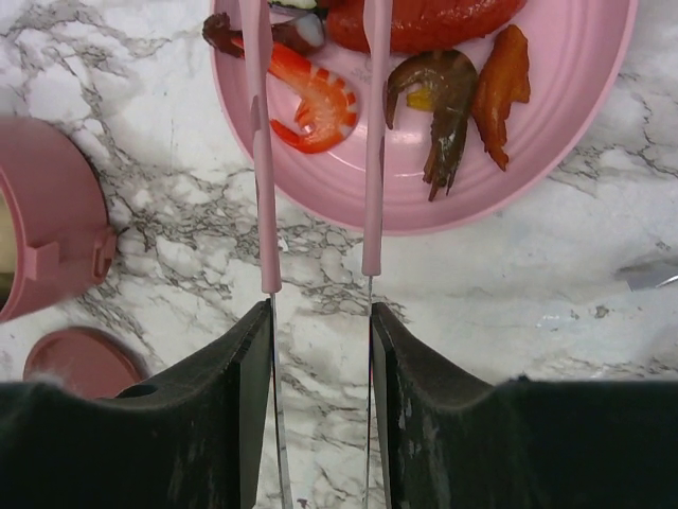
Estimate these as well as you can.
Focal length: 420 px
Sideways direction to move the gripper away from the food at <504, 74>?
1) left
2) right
1)
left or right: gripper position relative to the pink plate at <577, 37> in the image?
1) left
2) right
1)
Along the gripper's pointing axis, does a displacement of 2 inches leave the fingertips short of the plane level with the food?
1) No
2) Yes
2)
